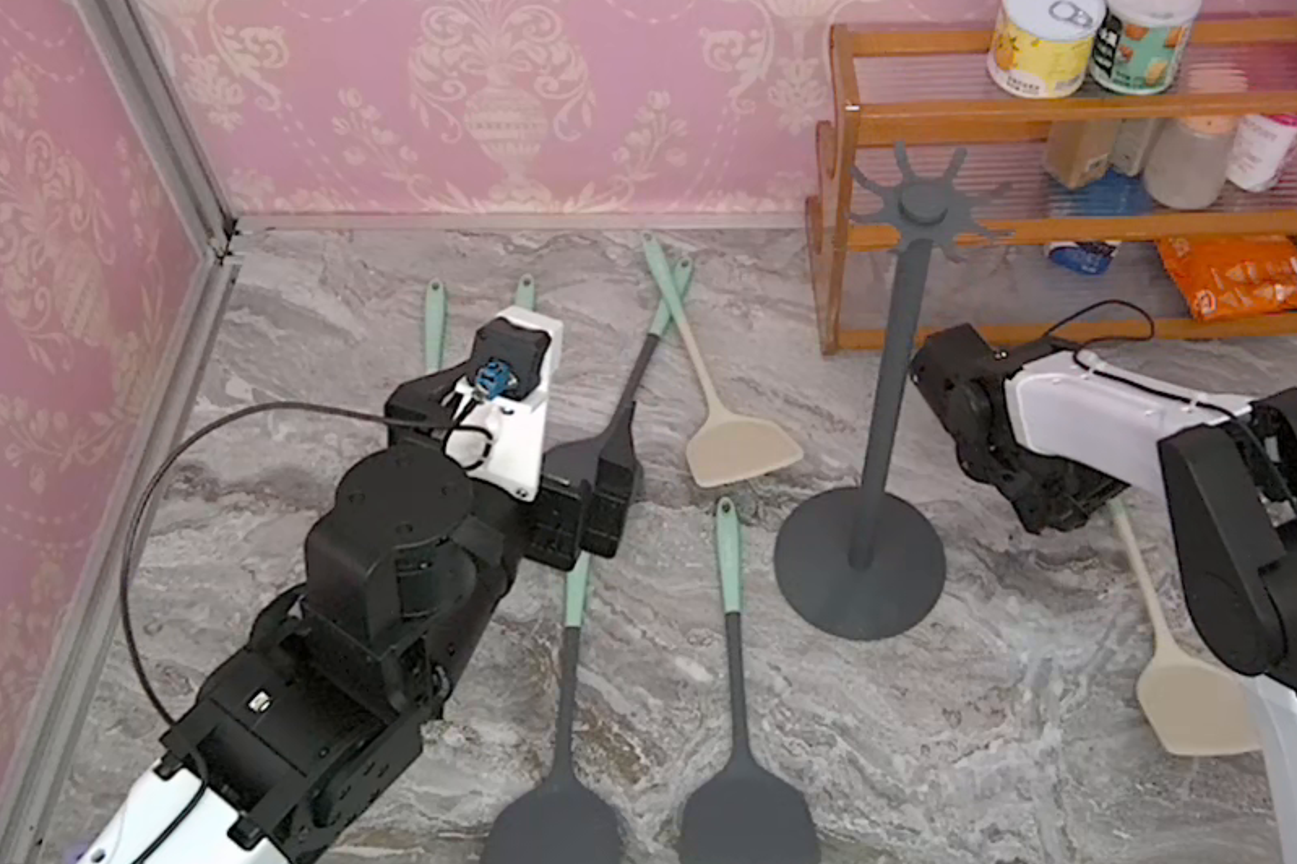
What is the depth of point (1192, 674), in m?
0.92
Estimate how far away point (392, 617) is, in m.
0.51
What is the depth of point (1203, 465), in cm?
60.6
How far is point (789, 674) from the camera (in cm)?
92.8
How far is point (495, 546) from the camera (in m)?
0.59
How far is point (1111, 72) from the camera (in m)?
0.91
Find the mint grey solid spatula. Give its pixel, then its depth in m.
(754, 817), 0.835 m
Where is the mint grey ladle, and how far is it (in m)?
(559, 835), 0.855 m
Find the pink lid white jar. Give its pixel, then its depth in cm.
(1189, 161), 101.0 cm
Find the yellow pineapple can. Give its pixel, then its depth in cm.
(1041, 47), 87.7 cm
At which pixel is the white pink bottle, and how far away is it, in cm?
(1265, 140), 98.5 cm
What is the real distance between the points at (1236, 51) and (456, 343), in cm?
72.9
